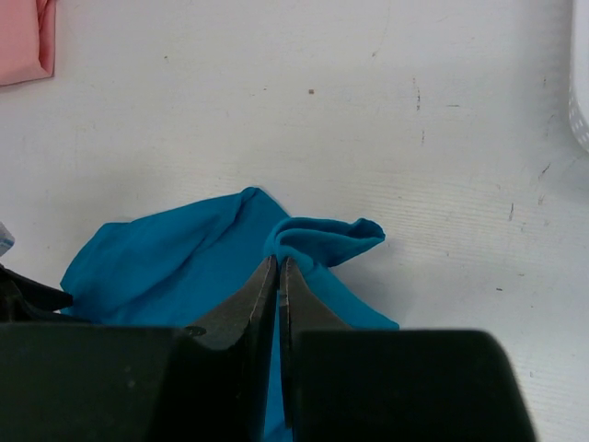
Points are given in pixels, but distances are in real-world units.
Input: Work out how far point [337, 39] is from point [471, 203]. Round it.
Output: Approximately 0.22 m.
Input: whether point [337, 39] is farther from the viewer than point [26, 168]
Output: No.
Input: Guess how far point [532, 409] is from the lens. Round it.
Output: Approximately 0.30 m.
